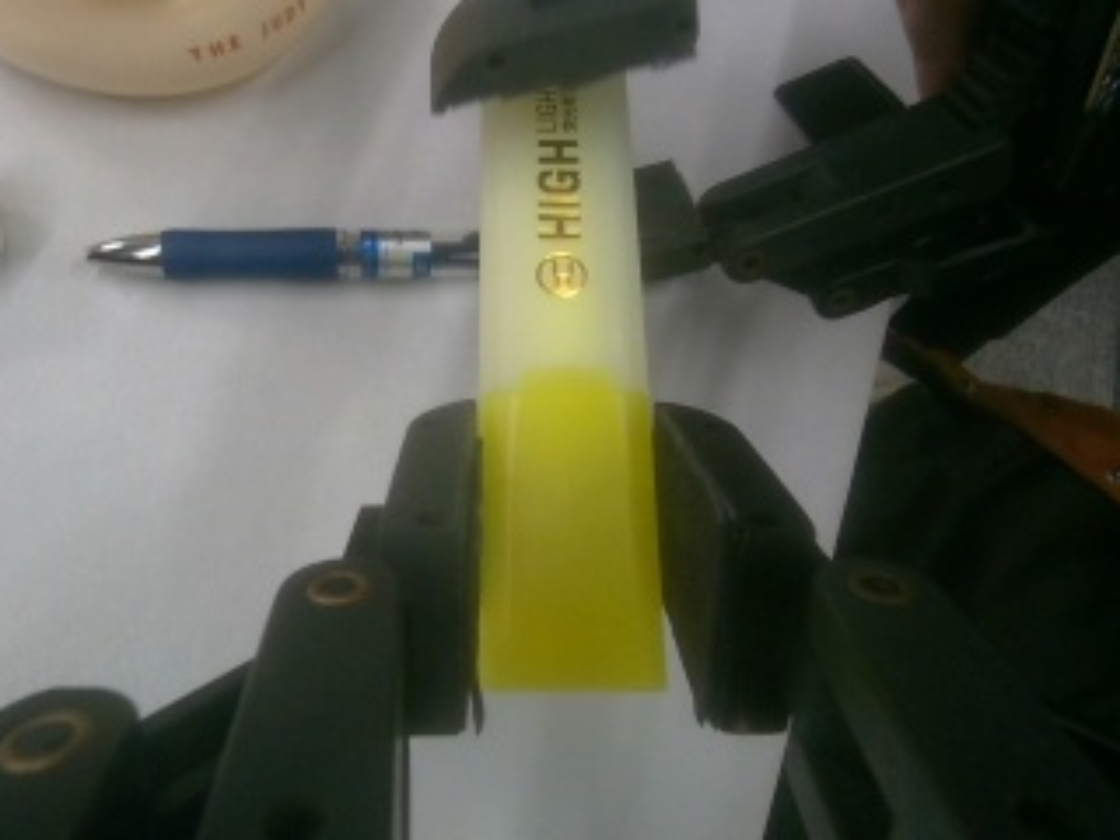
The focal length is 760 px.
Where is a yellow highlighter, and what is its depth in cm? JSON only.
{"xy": [568, 603], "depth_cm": 8.7}
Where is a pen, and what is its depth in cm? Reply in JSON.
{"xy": [299, 253], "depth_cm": 17.3}
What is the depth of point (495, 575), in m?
0.089
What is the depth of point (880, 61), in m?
0.248
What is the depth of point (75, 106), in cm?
18.3
